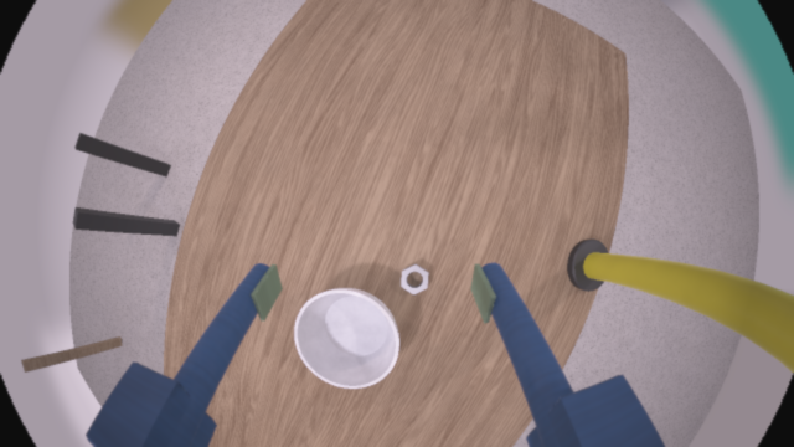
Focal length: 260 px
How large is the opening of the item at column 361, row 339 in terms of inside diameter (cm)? 13.9
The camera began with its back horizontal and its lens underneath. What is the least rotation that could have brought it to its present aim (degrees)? 6
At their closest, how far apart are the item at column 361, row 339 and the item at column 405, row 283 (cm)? 3.6
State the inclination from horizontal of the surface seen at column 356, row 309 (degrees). 0
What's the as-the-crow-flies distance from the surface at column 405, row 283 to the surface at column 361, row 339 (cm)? 12.1
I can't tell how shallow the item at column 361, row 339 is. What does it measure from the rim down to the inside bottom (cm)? 7.0
